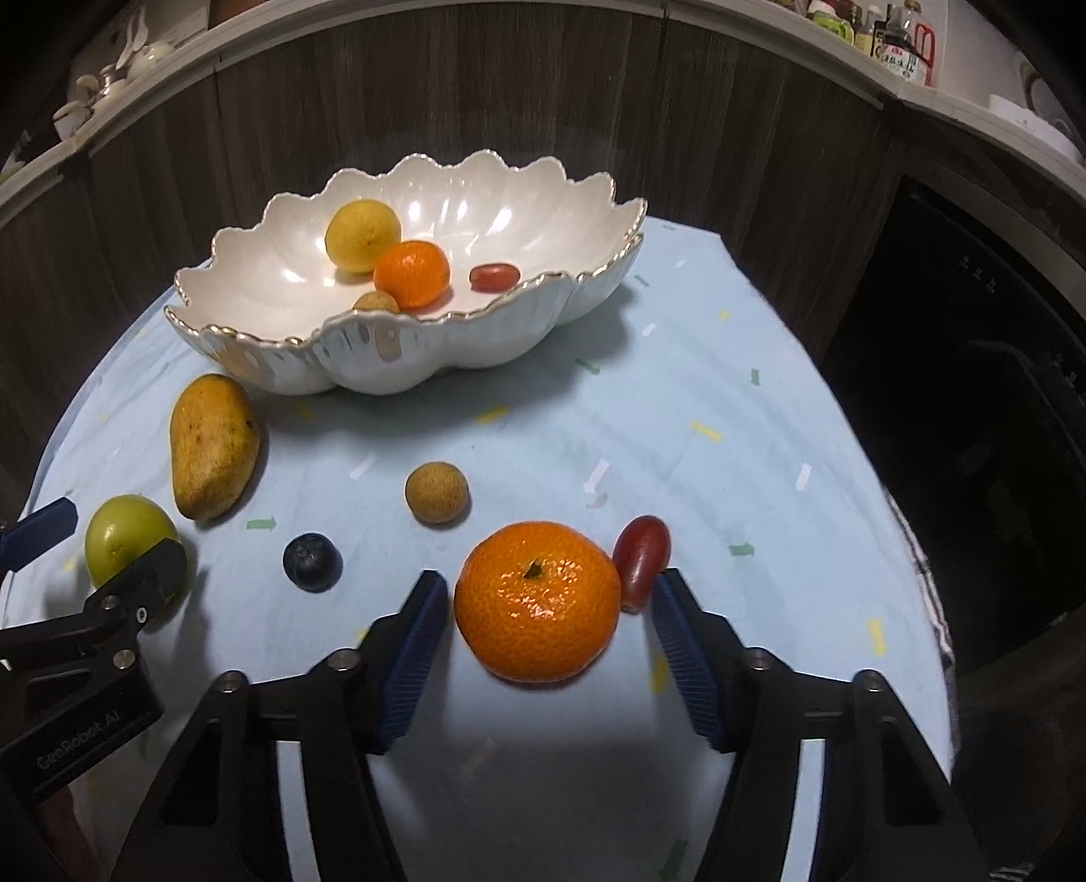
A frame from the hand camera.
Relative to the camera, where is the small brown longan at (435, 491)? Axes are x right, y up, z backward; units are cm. (-3.8, -0.8, -13.8)
